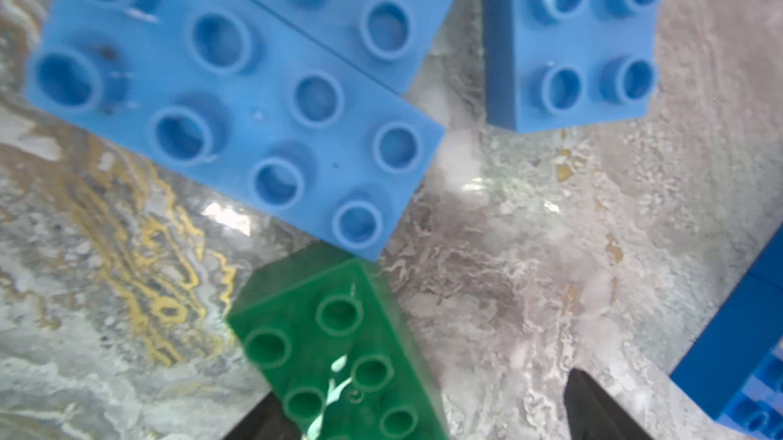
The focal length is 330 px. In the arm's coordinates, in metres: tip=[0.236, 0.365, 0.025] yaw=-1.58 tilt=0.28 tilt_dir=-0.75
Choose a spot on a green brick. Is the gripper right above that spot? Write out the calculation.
Green brick: pixel (389, 405)
Going straight down, the gripper lands at: (434, 390)
Error right in the image ~ -0.014 m
Error up in the image ~ 0.012 m (as if seen from straight overhead; perspective puts the point's pixel below the landing spot)
Image right, in the arm's axes = (cos(yaw), sin(yaw)) = (cos(-1.58), sin(-1.58)) = (-0.009, -1.000)
Image up, in the arm's axes = (-sin(yaw), cos(yaw)) = (1.000, -0.009)
Move = error right * image right + error up * image up = -0.014 * (-0.009, -1.000) + 0.012 * (1.000, -0.009) = (0.012, 0.014) m
Target = tip + move = (0.236, 0.365) + (0.012, 0.014) = (0.248, 0.379) m
Length of the move = sqrt(0.012**2 + 0.014**2) = 0.018 m
Lined up (within 0.02 m)? 0.018 < 0.02, so yes
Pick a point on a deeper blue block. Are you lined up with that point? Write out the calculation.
Deeper blue block: pixel (162, 64)
Going straight down, the gripper lands at: (434, 390)
Error right in the image ~ -0.049 m
Error up in the image ~ 0.080 m
Image right, in the arm's axes = (cos(yaw), sin(yaw)) = (cos(-1.58), sin(-1.58)) = (-0.009, -1.000)
Image up, in the arm's axes = (-sin(yaw), cos(yaw)) = (1.000, -0.009)
Move = error right * image right + error up * image up = -0.049 * (-0.009, -1.000) + 0.080 * (1.000, -0.009) = (0.080, 0.048) m
Target = tip + move = (0.236, 0.365) + (0.080, 0.048) = (0.316, 0.413) m
Length of the move = sqrt(0.080**2 + 0.048**2) = 0.093 m
Lined up (within 0.02 m)? 0.093 >= 0.02, so no
